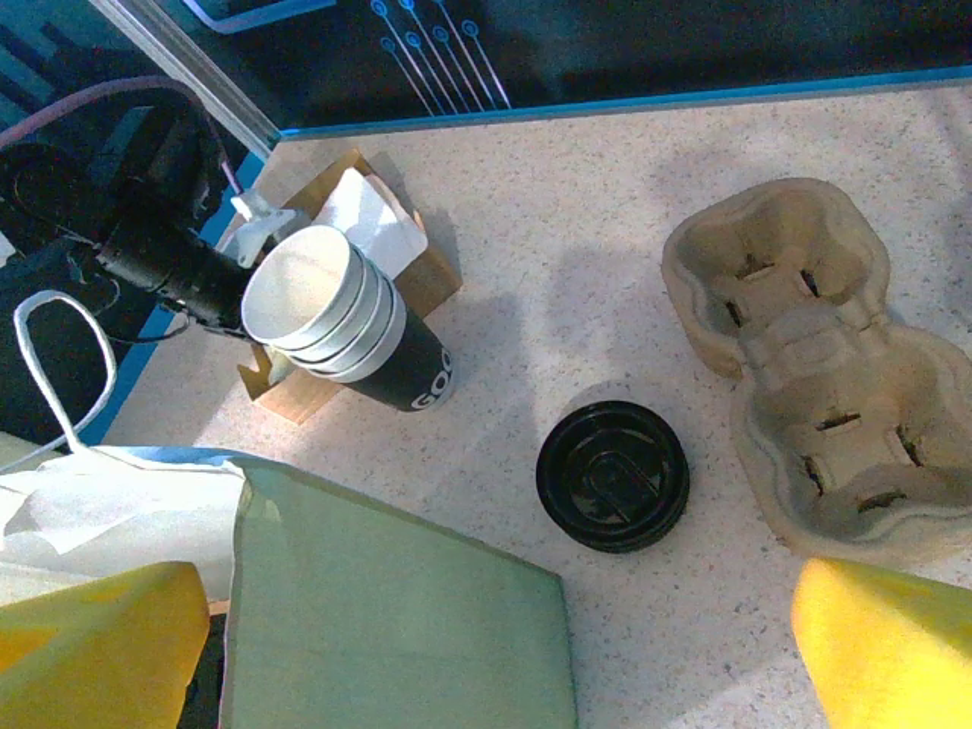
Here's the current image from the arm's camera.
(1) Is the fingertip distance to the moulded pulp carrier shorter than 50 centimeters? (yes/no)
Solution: yes
